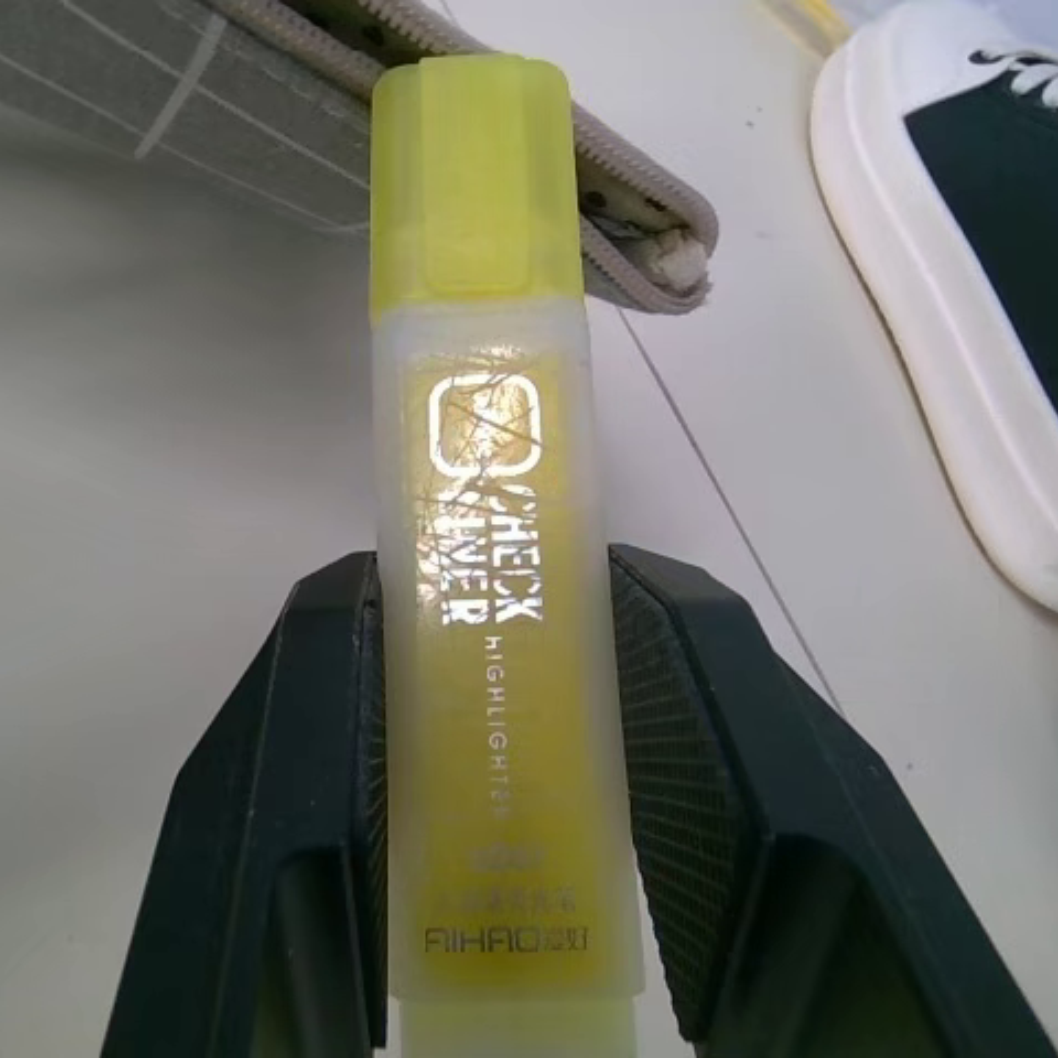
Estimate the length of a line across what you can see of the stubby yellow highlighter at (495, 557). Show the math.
Actual size: about 2.2 cm
Opposite edges: (379, 561), (604, 554)
Apparent size = sqrt((604 - 379)^2 + (561 - 554)^2) = 225 px
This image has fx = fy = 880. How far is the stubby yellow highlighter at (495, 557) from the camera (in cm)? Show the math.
Distance = focal length * actual size / apparent size = 880 * 2.2 / 225 = 8.6 cm
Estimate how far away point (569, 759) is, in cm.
8.0
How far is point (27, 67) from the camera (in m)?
0.122
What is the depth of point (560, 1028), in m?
0.077
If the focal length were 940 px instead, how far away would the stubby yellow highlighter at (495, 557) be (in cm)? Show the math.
Distance = focal length * actual size / apparent size = 940 * 2.2 / 225 = 9.2 cm
